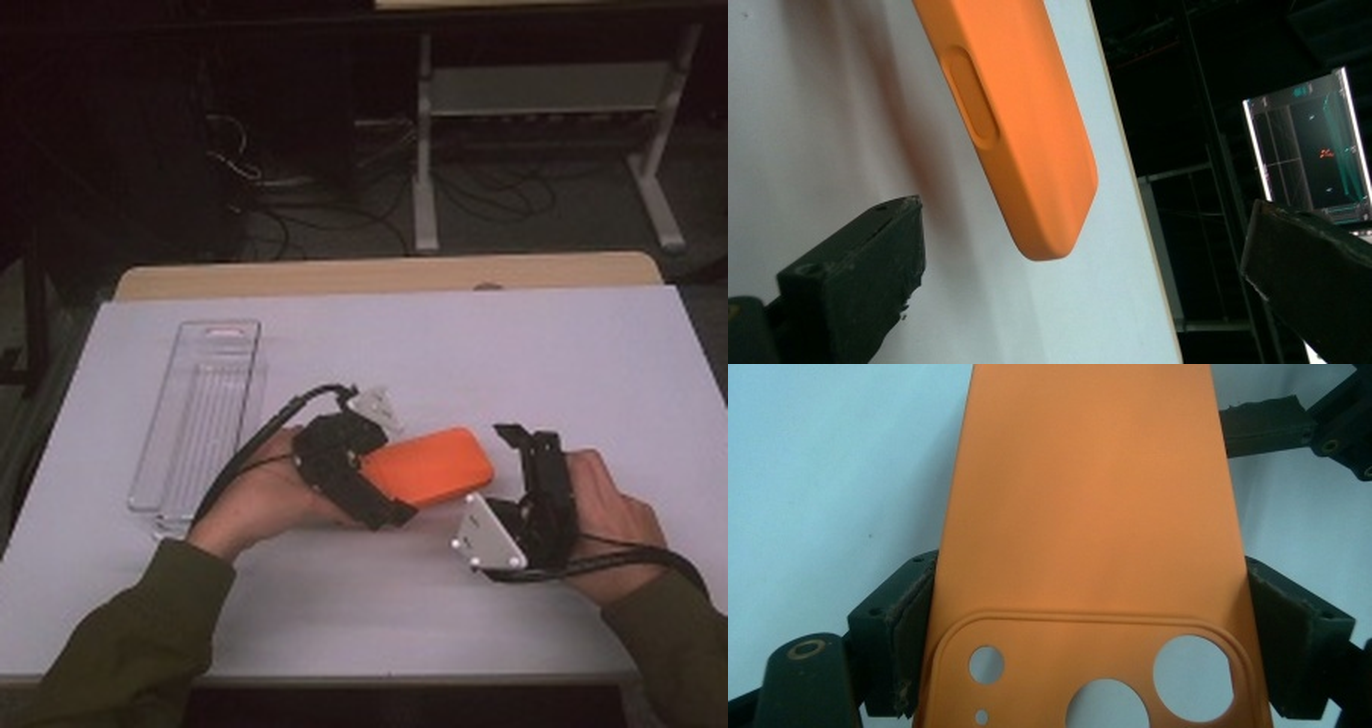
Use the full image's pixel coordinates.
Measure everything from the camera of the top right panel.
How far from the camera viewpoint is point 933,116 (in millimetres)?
168

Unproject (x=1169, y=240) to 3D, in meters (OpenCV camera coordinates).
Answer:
(0.558, 0.275, 1.544)

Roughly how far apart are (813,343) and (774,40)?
0.113 meters

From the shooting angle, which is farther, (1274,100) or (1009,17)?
(1274,100)

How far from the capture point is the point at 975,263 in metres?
0.170

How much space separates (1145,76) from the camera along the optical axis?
5.029 feet

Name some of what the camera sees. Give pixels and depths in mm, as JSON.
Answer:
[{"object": "case", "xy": [1017, 120], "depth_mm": 88}]

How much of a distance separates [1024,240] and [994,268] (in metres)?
0.096

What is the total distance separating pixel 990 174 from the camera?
86 mm

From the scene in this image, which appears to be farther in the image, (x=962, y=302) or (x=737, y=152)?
(x=962, y=302)

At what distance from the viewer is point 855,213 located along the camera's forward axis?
0.407 feet

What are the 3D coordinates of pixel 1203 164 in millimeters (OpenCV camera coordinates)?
(657, -75, 1418)

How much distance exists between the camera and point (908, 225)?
0.244ft

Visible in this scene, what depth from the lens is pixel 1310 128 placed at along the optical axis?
1.195 m

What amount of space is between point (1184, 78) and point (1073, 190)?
1.447 metres

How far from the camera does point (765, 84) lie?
10.9 cm

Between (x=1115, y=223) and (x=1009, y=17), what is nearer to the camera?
(x=1009, y=17)

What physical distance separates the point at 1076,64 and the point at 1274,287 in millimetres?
314
